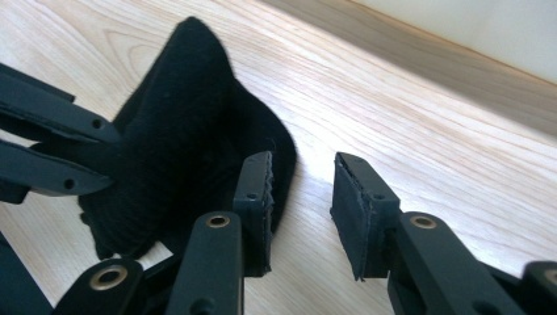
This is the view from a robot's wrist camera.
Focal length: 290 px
**Question:** Which is farther away in this picture, point [99, 121] or point [534, 171]?
**Answer:** point [534, 171]

**Question:** When you look at this picture and think about how far things are from the camera, which would you say is nearer, point [300, 89] or point [84, 152]?
**Answer:** point [84, 152]

**Question:** Which one's nearer, point [455, 92] or point [145, 146]?
**Answer:** point [145, 146]

